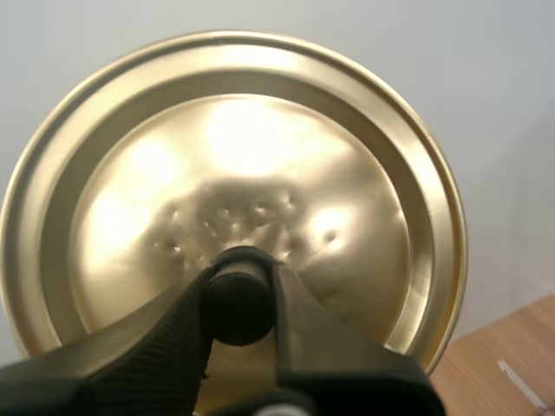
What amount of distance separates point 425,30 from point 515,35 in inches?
3.79

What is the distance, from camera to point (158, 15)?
25.8cm

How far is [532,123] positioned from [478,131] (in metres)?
0.07

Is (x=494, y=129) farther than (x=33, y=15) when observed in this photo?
Yes

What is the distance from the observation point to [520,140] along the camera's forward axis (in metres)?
0.37

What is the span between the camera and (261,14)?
0.26 metres

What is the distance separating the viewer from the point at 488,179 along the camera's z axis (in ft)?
1.26

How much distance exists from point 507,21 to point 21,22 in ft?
1.29

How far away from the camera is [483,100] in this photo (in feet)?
1.06

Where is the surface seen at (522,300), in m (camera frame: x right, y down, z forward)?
(0.409, 0.160, 0.572)

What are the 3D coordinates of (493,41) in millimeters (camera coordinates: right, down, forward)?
(188, -148, 298)

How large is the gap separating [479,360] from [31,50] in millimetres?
678

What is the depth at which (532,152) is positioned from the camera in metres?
0.38

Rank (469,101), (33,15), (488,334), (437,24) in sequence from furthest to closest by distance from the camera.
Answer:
(488,334), (469,101), (437,24), (33,15)

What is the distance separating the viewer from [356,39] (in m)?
0.27

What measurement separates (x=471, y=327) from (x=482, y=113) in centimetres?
39.6

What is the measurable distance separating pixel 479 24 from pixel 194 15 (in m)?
0.24

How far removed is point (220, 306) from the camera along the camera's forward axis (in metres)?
0.11

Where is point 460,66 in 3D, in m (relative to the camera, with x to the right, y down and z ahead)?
(0.158, -0.126, 0.299)

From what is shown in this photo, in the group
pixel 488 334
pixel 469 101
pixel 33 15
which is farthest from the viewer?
pixel 488 334

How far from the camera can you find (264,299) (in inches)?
4.35

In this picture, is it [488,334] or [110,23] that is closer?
[110,23]

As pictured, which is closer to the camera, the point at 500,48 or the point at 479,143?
the point at 500,48
